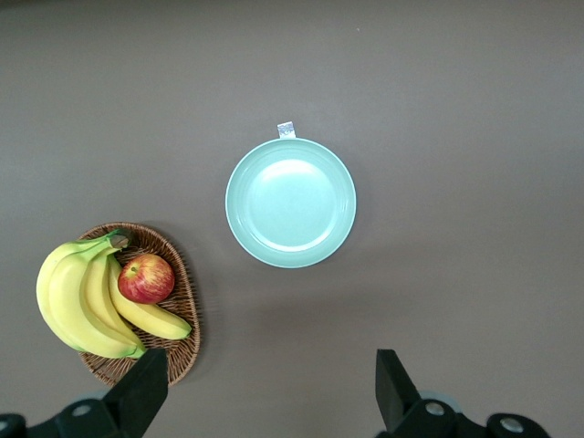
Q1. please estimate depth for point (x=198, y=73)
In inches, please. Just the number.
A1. 21.3

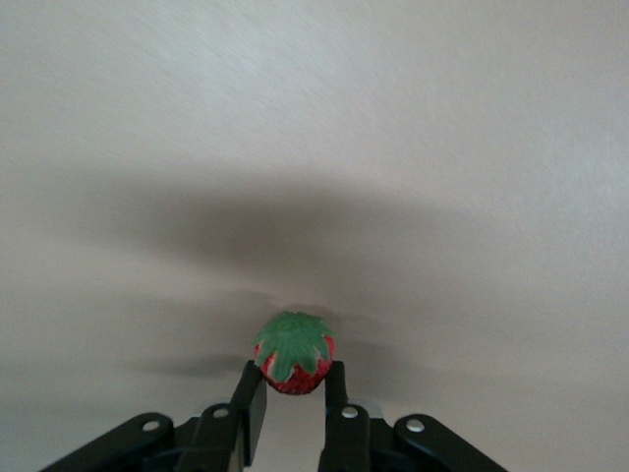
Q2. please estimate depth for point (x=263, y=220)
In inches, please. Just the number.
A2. 6.2

